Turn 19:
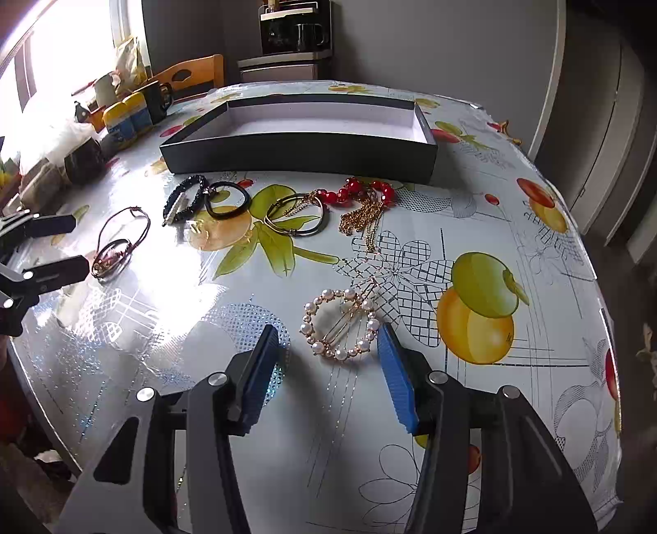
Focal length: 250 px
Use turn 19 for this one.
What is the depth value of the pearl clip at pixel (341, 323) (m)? 0.134
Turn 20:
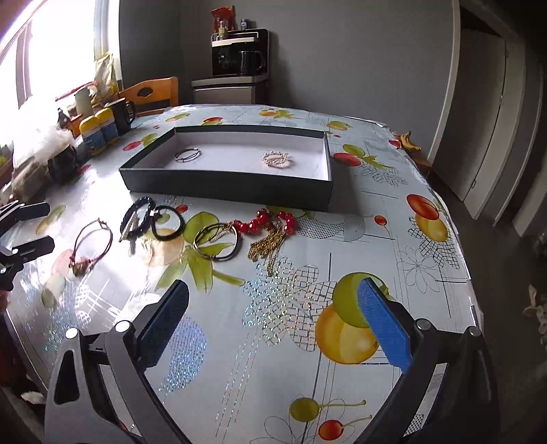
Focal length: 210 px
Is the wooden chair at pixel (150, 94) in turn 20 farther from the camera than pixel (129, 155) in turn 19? Yes.
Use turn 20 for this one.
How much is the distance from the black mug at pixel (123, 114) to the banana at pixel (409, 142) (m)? 1.387
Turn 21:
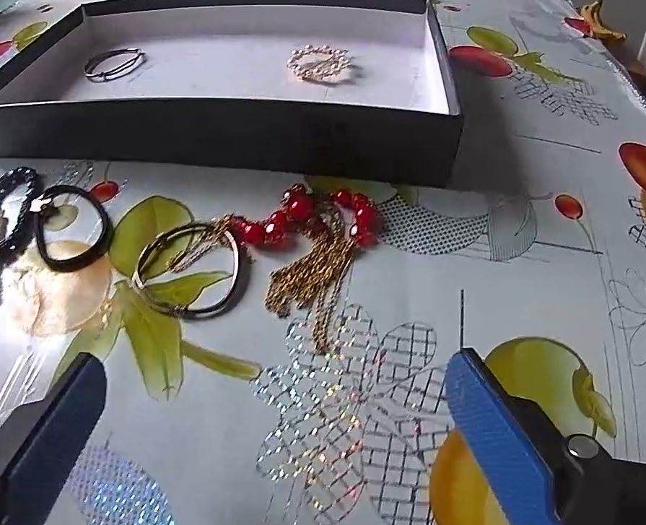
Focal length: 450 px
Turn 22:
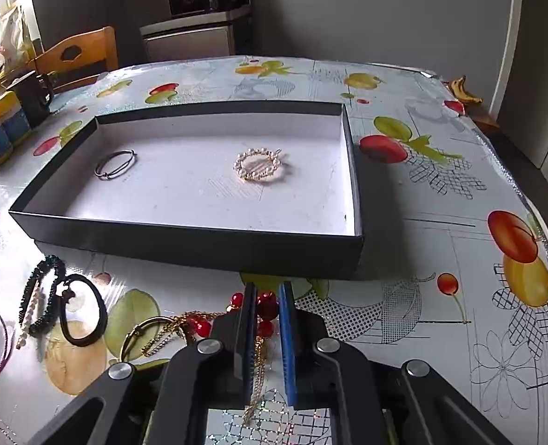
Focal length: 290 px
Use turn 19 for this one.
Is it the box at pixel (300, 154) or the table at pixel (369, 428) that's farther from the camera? box
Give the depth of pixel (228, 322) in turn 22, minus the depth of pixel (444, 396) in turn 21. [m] -0.060
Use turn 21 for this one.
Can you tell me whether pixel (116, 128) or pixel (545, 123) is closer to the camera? pixel (116, 128)
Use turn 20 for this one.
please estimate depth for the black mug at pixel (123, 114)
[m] 0.481
